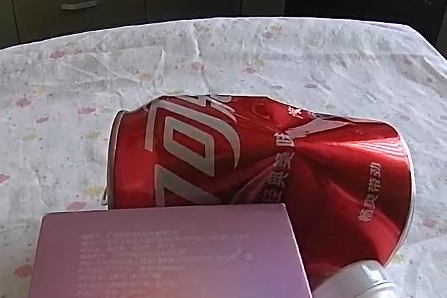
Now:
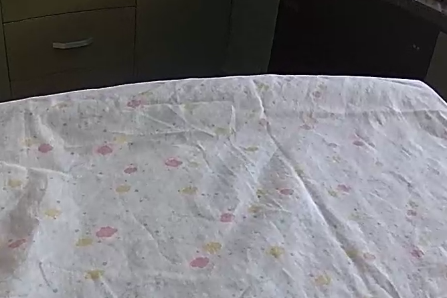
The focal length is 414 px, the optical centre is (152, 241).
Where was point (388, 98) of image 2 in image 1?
[359, 40]
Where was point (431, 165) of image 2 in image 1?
[400, 111]
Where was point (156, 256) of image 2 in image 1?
[35, 201]
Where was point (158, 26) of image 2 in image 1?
out of view
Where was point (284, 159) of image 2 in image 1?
hidden
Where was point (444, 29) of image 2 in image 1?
out of view
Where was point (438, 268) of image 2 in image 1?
hidden
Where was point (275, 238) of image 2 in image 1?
hidden
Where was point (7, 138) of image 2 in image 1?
out of view
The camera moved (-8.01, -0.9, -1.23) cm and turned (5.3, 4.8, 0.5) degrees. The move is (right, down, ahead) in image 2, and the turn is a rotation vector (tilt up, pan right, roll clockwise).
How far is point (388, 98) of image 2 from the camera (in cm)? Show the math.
Same point in image 1: (359, 40)
Lens distortion: too large to triangulate
Depth by eye ≈ 35.5 cm
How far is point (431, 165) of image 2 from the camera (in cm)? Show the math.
Same point in image 1: (400, 111)
Lens distortion: too large to triangulate
Depth by eye ≈ 30.3 cm
